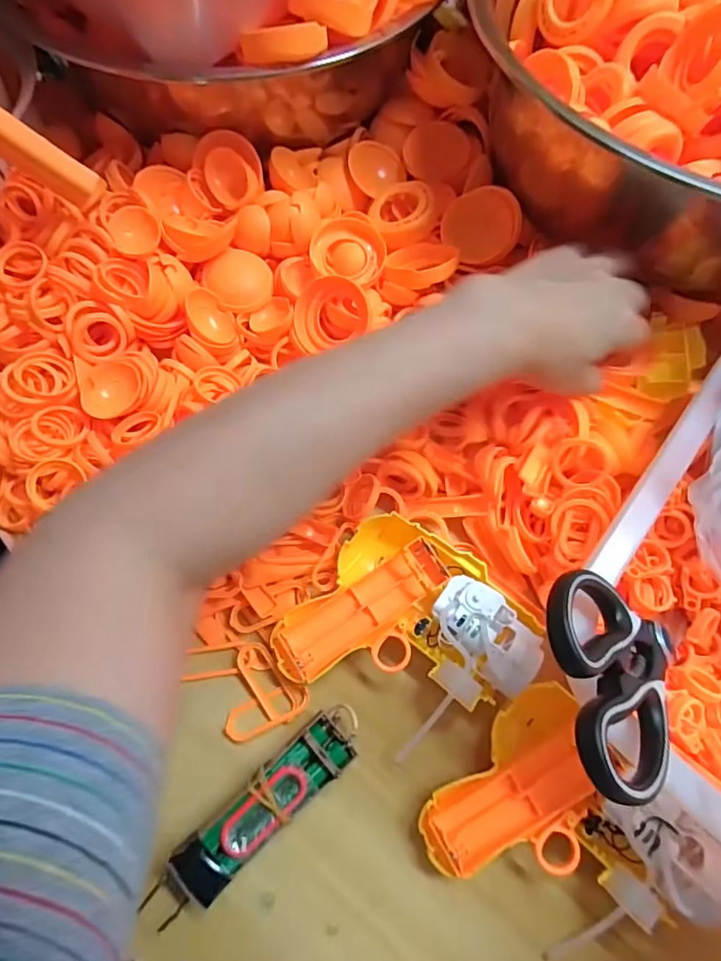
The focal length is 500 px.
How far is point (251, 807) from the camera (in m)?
0.273
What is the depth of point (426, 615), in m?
0.293
